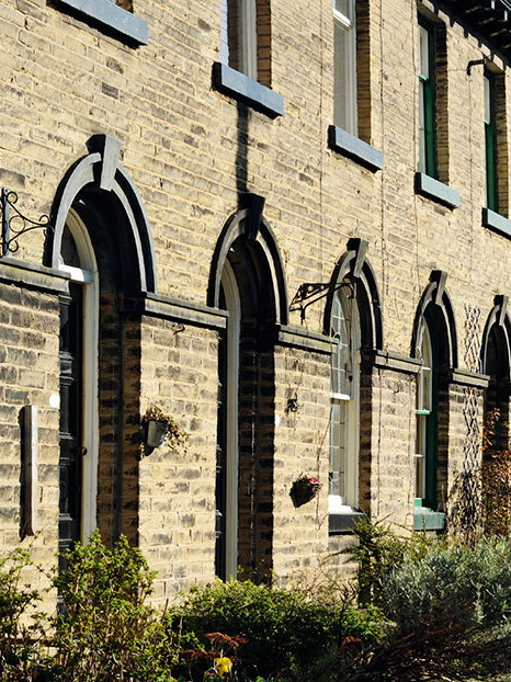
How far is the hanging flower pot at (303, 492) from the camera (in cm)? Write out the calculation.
Edges: (317, 478), (293, 505)
Physical size ≈ 30.6 cm
Size in the image = sqrt((317 - 293)^2 + (505 - 478)^2) = 36 px
Focal length ≈ 1350 px
Distance = focal length * physical size / size in the image = 1350 * 30.6 / 36 = 1147.5 cm
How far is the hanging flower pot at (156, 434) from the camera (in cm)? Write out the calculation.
Edges: (155, 419), (155, 448)
Physical size ≈ 20.4 cm
Size in the image = 448 - 419 = 29 px
Distance = focal length * physical size / size in the image = 1350 * 20.4 / 29 = 949.7 cm
